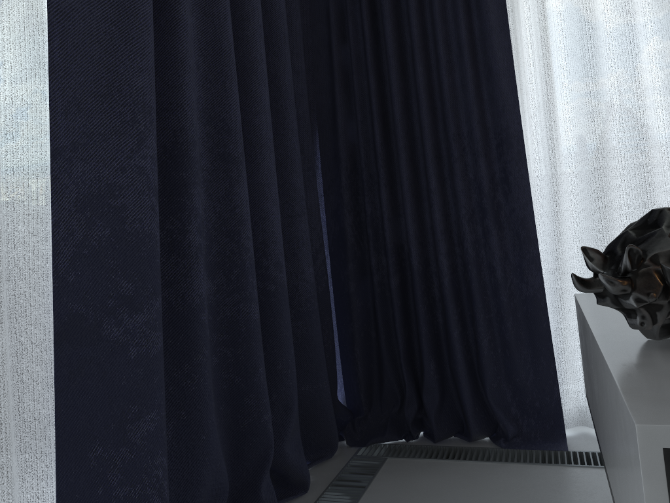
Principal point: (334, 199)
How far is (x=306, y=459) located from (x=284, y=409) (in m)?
0.33

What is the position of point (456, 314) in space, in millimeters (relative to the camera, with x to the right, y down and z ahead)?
(379, 357, 1806)

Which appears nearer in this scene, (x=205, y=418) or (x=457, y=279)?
(x=205, y=418)

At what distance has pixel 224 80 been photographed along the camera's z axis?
4.42 ft

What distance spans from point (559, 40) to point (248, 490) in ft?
5.27

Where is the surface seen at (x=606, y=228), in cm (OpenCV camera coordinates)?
(82, 9, 175)

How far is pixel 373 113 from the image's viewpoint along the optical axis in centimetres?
190

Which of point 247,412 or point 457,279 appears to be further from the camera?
point 457,279

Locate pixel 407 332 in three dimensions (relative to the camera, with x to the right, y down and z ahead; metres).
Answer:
(0.24, 0.43, 1.90)

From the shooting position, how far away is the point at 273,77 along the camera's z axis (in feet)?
5.55

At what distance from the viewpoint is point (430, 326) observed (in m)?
1.85

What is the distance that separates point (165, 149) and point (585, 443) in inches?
57.1

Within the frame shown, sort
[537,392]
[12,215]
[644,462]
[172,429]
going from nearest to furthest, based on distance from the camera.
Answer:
[644,462] < [12,215] < [172,429] < [537,392]

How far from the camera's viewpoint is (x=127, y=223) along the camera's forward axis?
1.01 meters

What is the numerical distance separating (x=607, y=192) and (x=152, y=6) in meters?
1.39

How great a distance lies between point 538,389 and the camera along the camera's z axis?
175 centimetres

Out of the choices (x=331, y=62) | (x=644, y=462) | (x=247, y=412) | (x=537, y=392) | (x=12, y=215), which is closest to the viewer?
(x=644, y=462)

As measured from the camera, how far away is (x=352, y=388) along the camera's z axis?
6.38ft

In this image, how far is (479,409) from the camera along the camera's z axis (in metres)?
1.80

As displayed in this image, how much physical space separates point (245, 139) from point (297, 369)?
684 millimetres

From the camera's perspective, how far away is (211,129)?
1.33m

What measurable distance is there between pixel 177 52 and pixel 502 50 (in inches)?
41.5

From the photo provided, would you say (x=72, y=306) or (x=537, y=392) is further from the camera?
(x=537, y=392)
